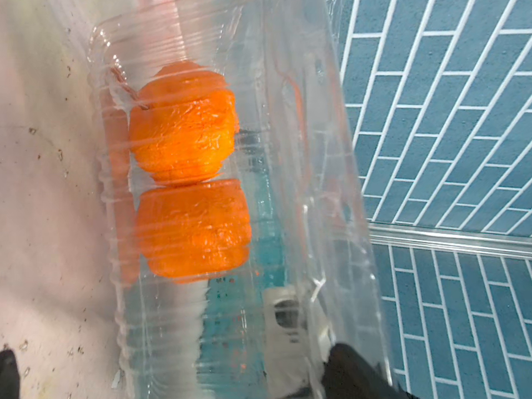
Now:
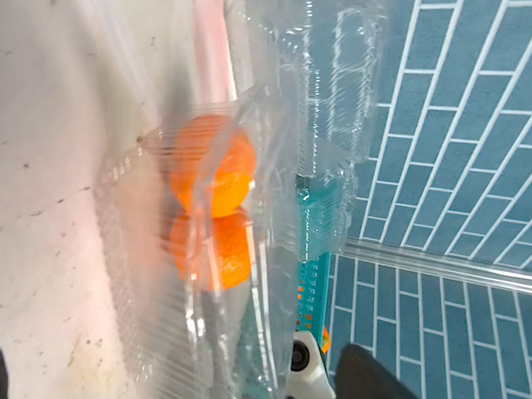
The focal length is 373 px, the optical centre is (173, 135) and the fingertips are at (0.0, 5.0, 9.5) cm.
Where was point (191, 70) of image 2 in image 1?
[132, 2]
